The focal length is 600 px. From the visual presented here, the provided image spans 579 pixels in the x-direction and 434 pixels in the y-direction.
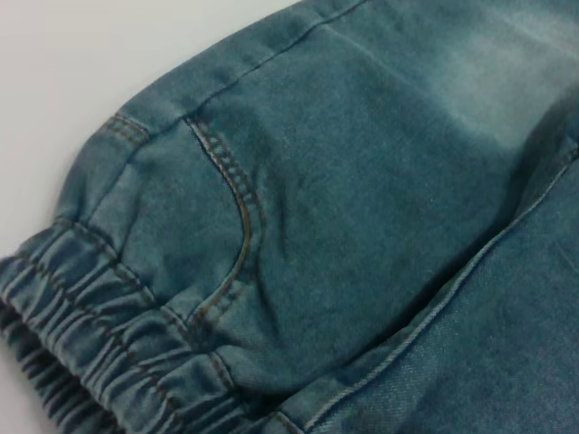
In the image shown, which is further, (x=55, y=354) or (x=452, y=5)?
(x=452, y=5)

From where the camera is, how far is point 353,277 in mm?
283

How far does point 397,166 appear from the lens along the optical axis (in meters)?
0.33

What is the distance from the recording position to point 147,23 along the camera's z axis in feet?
1.09

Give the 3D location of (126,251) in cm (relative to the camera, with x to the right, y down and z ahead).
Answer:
(-7.0, 1.5, 25.7)

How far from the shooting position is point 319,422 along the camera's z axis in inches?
9.27

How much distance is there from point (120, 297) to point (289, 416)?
0.08 metres

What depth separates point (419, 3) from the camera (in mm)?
403

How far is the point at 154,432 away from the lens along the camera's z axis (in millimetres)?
220

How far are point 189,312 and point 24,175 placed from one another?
98 millimetres

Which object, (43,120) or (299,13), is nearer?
(43,120)

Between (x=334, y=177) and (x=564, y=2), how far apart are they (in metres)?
0.27

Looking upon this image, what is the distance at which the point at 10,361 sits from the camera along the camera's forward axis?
233 millimetres

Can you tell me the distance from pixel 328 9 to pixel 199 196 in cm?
16.5

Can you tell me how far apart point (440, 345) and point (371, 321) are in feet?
0.10

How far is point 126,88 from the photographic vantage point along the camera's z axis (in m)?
0.31

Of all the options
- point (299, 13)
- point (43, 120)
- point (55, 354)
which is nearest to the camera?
point (55, 354)

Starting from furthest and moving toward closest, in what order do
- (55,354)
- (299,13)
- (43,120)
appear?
(299,13), (43,120), (55,354)

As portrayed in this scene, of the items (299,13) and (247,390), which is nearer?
(247,390)

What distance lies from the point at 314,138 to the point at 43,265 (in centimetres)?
14.9

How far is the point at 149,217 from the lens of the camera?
26.9 centimetres

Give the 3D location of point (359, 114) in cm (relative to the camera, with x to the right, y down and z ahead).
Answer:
(3.9, -5.8, 33.6)

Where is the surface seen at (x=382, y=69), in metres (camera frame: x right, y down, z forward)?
(0.056, -0.089, 0.361)
